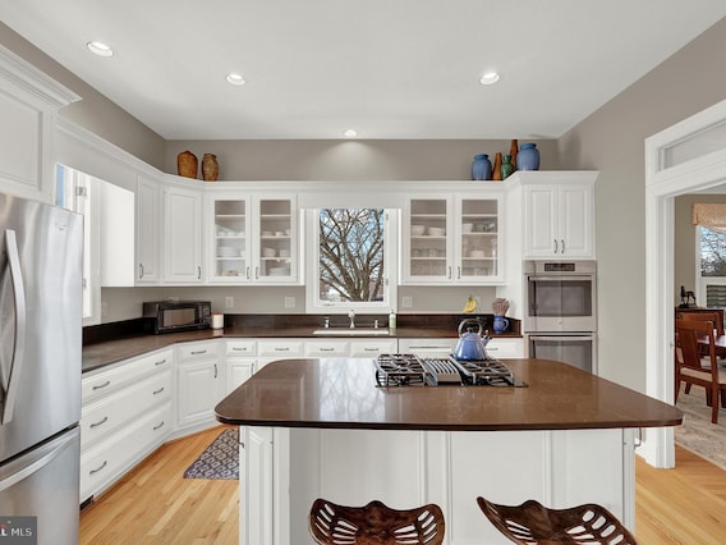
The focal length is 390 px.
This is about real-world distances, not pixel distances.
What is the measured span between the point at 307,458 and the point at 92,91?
126 inches

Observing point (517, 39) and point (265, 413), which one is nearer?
point (265, 413)

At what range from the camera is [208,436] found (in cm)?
340

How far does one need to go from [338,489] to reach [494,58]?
9.00 ft

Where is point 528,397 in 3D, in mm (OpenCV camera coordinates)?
(690, 520, 1650)

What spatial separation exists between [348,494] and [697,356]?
151 inches

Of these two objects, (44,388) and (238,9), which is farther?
(238,9)

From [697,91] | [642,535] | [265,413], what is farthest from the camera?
[697,91]

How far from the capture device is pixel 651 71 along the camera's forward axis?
9.39 feet

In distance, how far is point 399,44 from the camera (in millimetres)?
2501

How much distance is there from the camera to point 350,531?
124 centimetres

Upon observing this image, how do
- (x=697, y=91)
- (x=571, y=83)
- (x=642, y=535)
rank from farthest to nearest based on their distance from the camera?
(x=571, y=83)
(x=697, y=91)
(x=642, y=535)

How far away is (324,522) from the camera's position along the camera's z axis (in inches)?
49.3

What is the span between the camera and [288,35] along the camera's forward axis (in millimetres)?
2418

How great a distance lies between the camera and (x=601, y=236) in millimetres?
3496

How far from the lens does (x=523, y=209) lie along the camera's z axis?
360 cm

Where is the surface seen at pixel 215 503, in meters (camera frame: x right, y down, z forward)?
(-0.90, 1.40, 2.37)

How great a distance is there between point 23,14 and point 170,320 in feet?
7.89

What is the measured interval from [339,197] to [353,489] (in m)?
2.88

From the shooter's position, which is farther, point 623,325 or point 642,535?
point 623,325

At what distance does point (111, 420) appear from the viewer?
97.7 inches

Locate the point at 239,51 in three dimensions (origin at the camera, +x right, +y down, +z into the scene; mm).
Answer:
(-812, -1449, 2573)

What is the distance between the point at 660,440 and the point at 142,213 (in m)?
4.37
